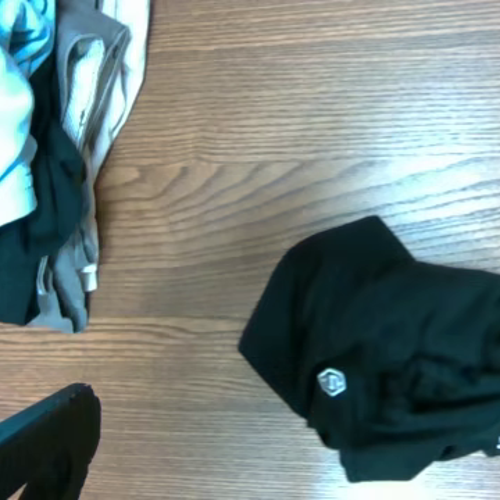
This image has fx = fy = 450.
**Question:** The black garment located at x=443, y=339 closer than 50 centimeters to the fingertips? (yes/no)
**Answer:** yes

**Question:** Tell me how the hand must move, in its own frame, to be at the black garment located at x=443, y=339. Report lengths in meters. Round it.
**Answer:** Measured from the fingertips in the tool frame, the black garment located at x=443, y=339 lies 0.10 meters right, 0.13 meters down and 0.20 meters forward.

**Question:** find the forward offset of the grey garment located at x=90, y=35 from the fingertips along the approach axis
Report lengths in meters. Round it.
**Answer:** Close to 0.25 meters.

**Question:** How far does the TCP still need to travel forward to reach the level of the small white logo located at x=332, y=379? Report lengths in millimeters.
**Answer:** I'd say 189 millimeters.

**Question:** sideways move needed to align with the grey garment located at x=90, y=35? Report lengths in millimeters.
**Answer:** For the grey garment located at x=90, y=35: 139 millimeters left.

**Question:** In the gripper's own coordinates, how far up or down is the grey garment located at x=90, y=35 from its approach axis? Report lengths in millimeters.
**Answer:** The up/down offset of the grey garment located at x=90, y=35 from the tool axis, in the gripper frame, is 70 millimeters up.

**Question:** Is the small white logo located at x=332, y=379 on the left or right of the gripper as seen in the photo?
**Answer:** It's right for the small white logo located at x=332, y=379.

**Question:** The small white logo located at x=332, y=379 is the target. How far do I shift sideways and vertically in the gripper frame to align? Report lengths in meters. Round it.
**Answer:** To center the small white logo located at x=332, y=379 on the tool axis, the gripper moves 0.02 meters right and 0.16 meters down.

